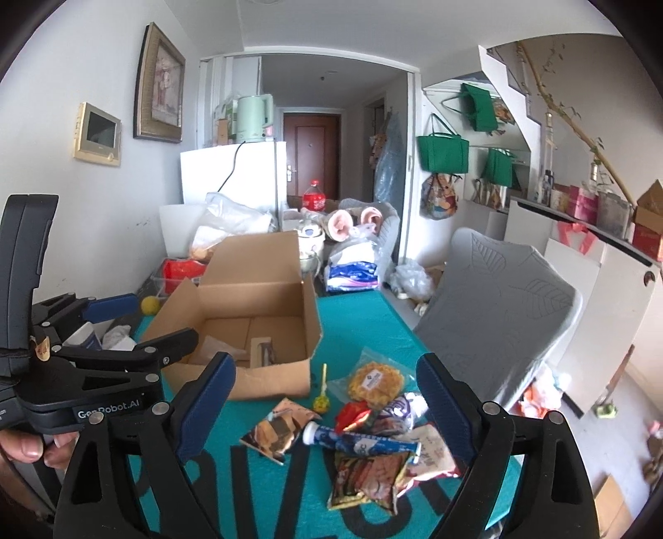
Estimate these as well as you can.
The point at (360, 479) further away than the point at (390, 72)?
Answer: No
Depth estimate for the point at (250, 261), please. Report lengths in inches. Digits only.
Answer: 23.3
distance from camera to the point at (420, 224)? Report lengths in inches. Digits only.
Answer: 82.9
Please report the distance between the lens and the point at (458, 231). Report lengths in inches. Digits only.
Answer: 25.2
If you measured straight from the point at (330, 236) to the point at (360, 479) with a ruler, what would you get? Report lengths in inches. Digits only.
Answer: 25.4
